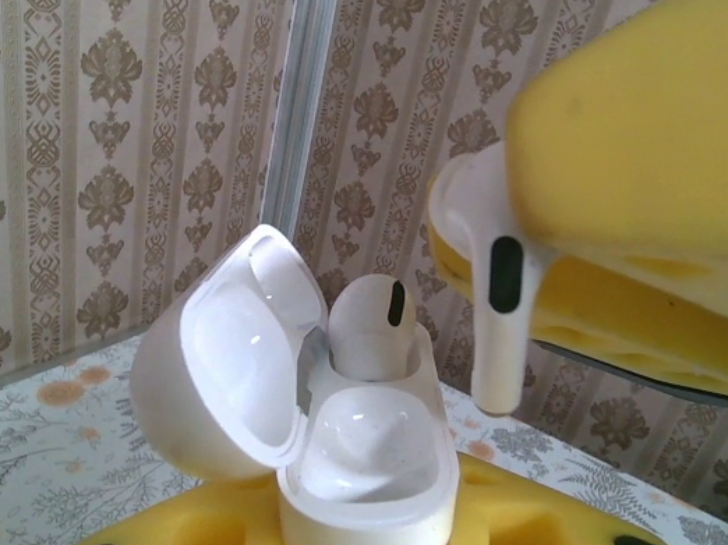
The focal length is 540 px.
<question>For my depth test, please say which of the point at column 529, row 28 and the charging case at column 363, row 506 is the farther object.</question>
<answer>the point at column 529, row 28</answer>
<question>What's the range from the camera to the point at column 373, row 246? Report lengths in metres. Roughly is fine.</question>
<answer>0.78 m</answer>
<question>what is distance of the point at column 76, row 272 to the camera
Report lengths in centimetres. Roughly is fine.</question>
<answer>58 cm</answer>
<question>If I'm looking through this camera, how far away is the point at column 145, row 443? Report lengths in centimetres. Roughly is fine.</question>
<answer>48 cm</answer>
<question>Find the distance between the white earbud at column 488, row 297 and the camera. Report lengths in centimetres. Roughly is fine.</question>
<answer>6 cm</answer>
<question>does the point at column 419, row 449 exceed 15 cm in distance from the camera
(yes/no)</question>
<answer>no</answer>
